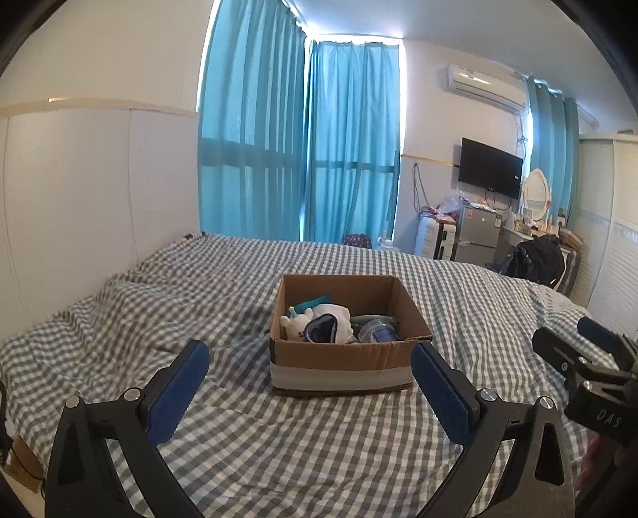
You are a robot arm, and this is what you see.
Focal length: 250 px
**Pick the farther one: the point at <225, 182> or the point at <228, 355>. Reply in plain English.**
The point at <225, 182>, I'd say.

**Depth estimate for the white plush toy, please. Give it in millimeters. Reply in plain English.**
Its depth is about 361 mm.

